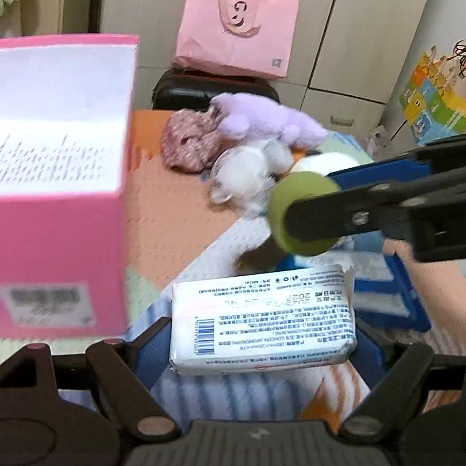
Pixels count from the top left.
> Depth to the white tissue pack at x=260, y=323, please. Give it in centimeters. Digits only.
13.6
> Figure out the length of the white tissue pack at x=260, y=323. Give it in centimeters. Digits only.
7.4
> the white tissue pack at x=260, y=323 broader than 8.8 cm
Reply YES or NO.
NO
